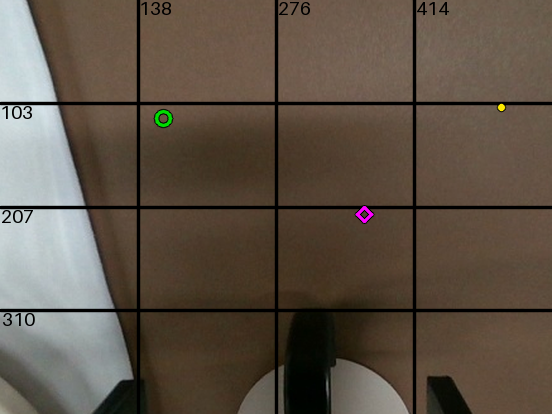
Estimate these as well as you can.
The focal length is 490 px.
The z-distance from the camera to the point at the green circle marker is 228 millimetres.
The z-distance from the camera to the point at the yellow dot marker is 205 millimetres.
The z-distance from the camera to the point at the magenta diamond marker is 222 millimetres.
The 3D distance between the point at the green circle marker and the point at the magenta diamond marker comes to 101 millimetres.
